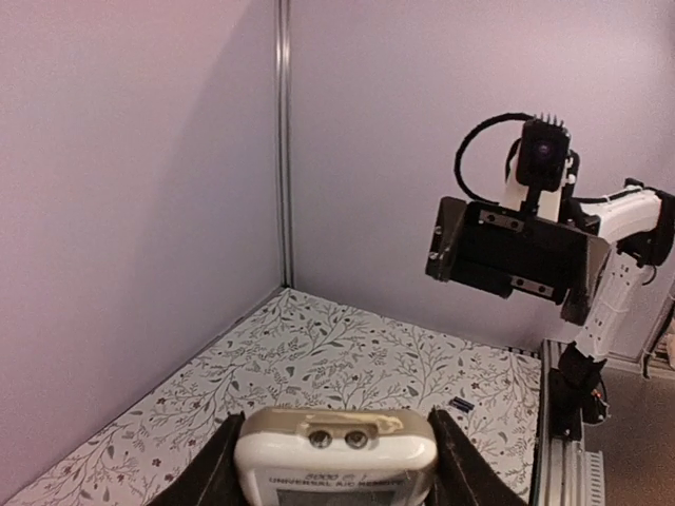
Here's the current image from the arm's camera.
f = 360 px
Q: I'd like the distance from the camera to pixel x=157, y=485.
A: It's roughly 439 mm from the lens.
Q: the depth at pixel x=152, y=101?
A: About 531 mm from the camera.
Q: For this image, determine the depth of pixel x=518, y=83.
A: Approximately 614 mm.
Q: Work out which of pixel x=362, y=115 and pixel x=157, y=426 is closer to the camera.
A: Looks like pixel x=157, y=426.
